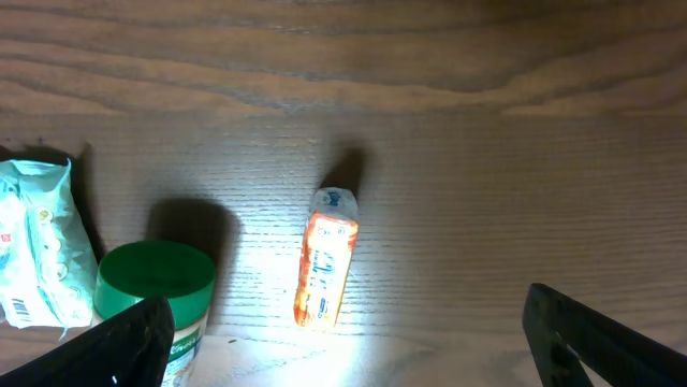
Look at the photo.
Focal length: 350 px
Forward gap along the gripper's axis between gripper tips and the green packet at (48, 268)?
107 mm

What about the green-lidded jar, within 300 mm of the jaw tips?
Yes

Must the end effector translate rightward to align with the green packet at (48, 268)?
No

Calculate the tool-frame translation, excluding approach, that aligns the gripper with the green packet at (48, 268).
Left: 187 mm, down: 65 mm

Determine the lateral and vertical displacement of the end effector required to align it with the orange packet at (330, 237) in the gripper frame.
Left: 6 mm, down: 28 mm

